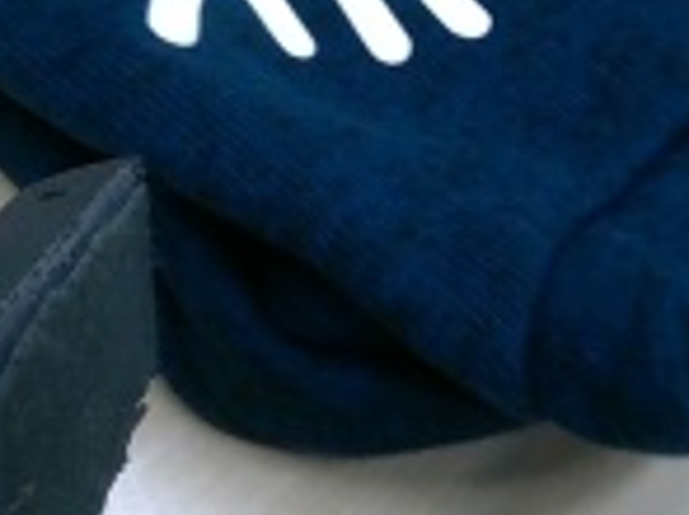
estimated depth of the point at (147, 133) - 16.4 cm
further back: the point at (503, 255) or the point at (316, 25) - the point at (316, 25)
point-to-point distance the point at (316, 344)–the point at (283, 381) - 0.8 cm
lens-to-point at (499, 236) distance - 15.8 cm
